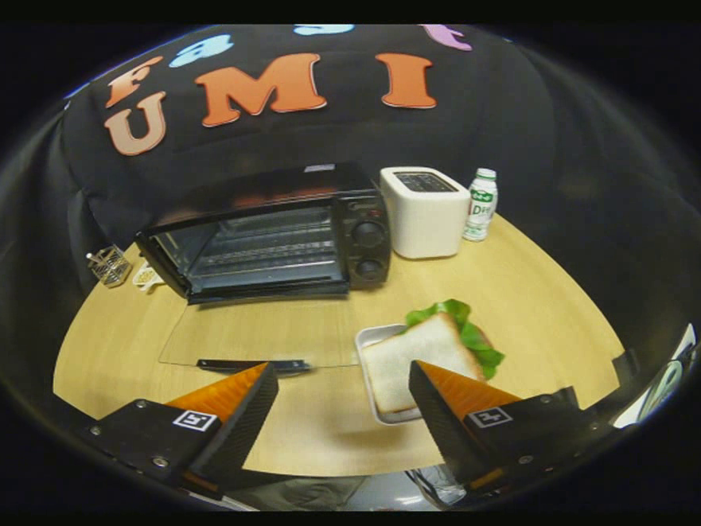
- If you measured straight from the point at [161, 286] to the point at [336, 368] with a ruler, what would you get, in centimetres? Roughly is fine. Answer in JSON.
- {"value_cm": 46}
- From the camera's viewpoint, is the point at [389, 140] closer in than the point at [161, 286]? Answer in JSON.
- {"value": false}
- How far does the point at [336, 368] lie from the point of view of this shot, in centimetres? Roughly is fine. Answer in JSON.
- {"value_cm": 31}
